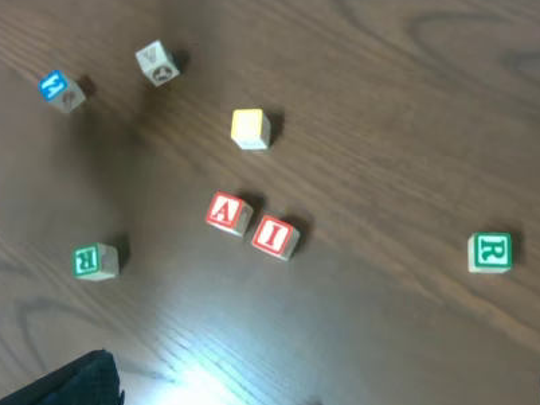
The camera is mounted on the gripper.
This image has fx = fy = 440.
Would the pale block at (251, 124) make it through a 56 mm-wide passage?
(a) Yes
(b) No
a
how far the pale block at (251, 124) from the green cube at (93, 259)
(a) 203 mm
(b) 814 mm
(c) 407 mm
a
